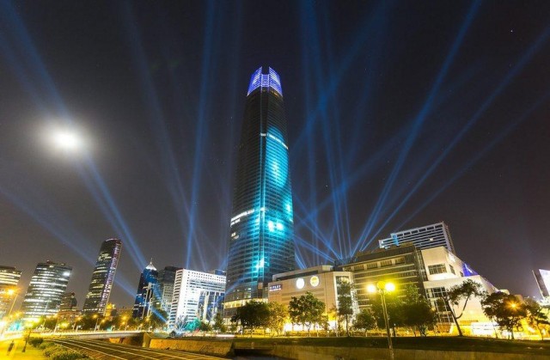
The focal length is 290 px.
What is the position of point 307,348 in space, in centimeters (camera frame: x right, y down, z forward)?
(622, 3253, 5656)

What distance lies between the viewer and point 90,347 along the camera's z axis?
199ft

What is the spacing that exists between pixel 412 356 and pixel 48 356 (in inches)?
1892

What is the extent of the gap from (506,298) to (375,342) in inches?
1191

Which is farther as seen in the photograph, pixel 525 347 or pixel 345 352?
pixel 345 352

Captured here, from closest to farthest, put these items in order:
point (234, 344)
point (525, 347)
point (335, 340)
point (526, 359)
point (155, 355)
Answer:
point (526, 359) < point (525, 347) < point (155, 355) < point (335, 340) < point (234, 344)

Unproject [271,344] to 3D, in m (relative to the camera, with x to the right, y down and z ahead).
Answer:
(-0.68, 37.57, 66.69)

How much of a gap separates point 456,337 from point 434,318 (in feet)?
37.8

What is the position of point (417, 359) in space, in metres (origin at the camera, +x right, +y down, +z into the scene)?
(19.14, 24.17, 39.41)

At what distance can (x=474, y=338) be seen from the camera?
5422 cm

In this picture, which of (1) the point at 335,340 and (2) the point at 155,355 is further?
(1) the point at 335,340

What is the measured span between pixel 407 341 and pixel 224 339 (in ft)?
155

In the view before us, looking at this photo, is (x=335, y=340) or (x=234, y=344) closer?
(x=335, y=340)

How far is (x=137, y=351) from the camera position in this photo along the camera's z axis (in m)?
51.5

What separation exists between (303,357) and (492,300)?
40.9m

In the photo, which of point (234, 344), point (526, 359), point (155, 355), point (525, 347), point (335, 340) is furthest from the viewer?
point (234, 344)

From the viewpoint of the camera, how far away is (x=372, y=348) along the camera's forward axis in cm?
4603

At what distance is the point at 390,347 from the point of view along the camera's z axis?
21219mm

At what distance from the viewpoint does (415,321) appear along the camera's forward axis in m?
61.8

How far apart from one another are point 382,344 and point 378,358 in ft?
17.2

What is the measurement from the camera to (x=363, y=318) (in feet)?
258

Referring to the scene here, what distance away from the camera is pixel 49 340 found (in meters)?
72.4

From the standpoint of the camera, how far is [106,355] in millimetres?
44906
